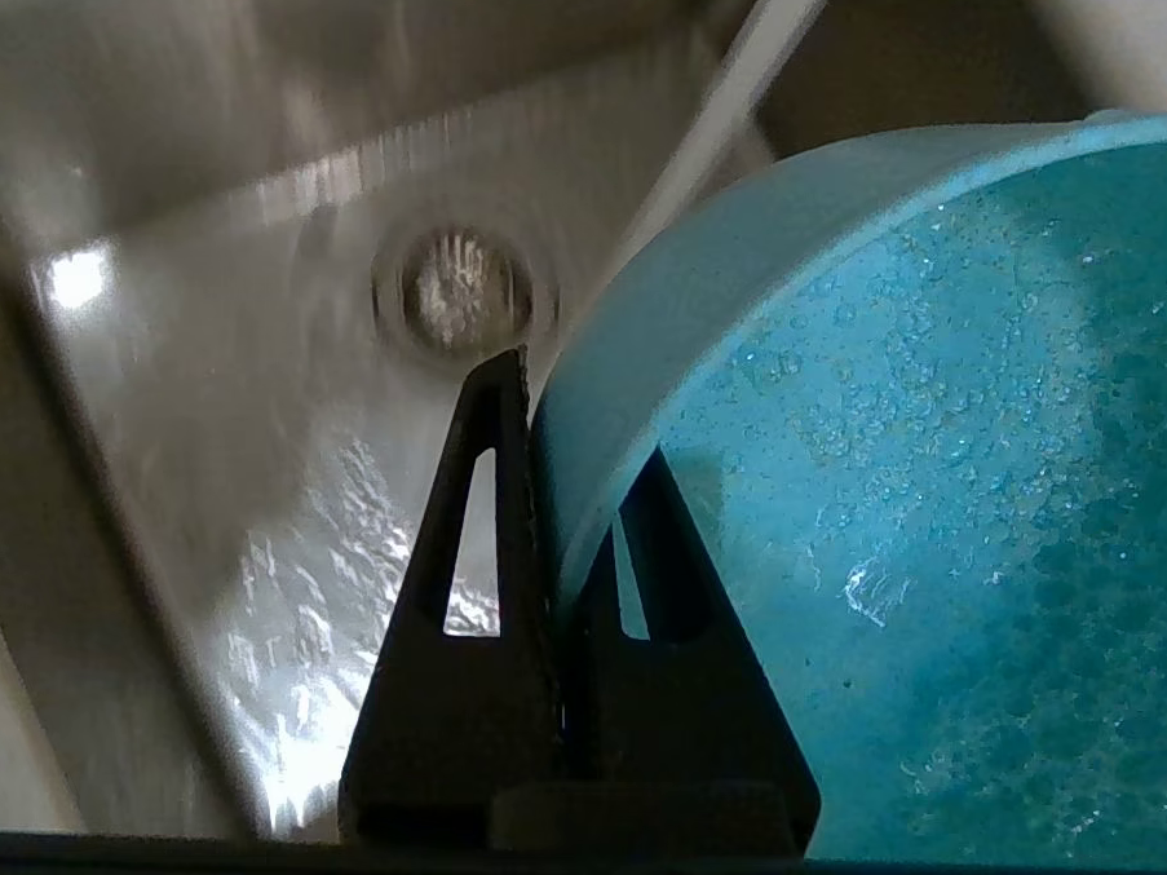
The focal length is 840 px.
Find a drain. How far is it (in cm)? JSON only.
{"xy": [467, 284], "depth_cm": 52.9}
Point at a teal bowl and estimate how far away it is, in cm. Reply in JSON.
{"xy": [932, 349], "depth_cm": 13.7}
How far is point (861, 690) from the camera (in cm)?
14.6
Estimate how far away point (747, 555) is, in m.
0.148
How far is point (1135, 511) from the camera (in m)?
0.132
